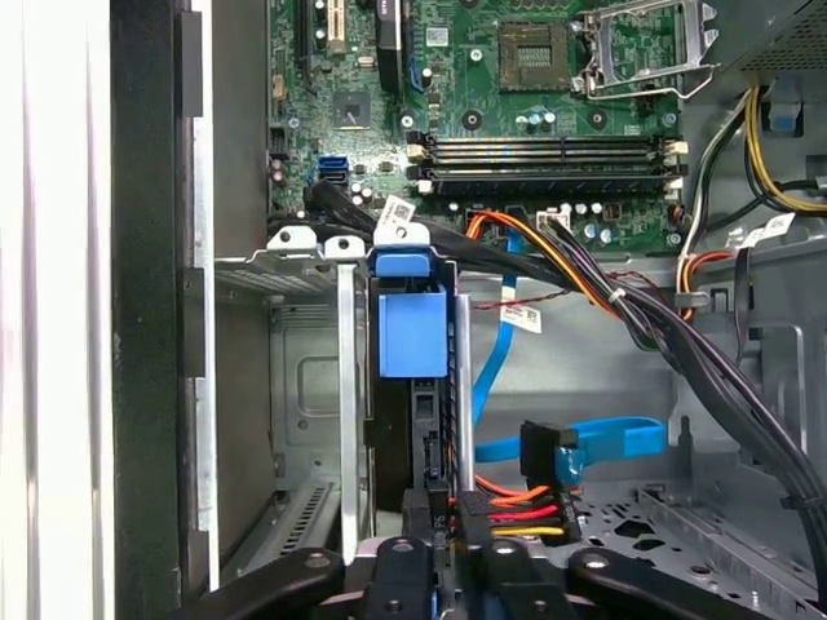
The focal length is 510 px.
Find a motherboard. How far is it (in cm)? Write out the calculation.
Pixel: (449, 106)
Opposite edges: (269, 127), (680, 127)
Apparent size = 680 - 269 = 411 px
Physical size ≈ 24.6 cm
Distance = focal length * physical size / apparent size = 510 * 24.6 / 411 = 30.5 cm
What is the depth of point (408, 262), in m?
0.158
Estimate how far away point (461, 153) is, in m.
0.297
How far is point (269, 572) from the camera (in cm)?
10.2
